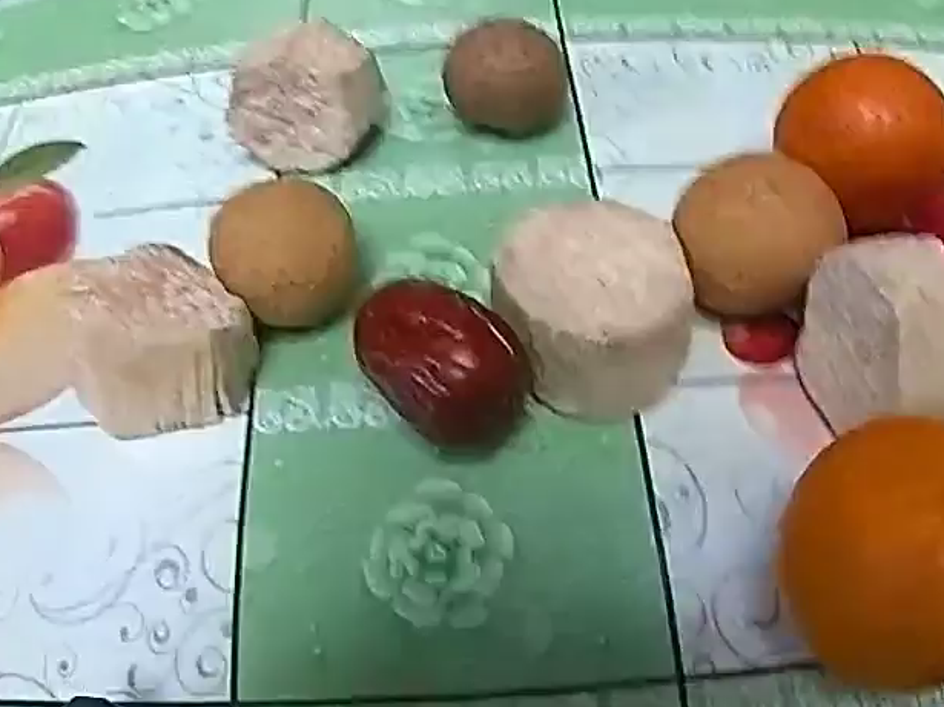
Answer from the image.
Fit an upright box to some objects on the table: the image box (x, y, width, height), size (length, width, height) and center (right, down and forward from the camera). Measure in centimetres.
1. red date: [353, 279, 177, 169], [2.6, 1.6, 1.9], [-0.5, 0.4, 13.4] cm
2. white yam chunk: [64, 244, 192, 195], [2.9, 2.4, 1.8], [-4.7, -0.3, 14.1] cm
3. white yam chunk: [491, 201, 201, 219], [2.7, 2.6, 1.9], [1.7, -0.5, 13.9] cm

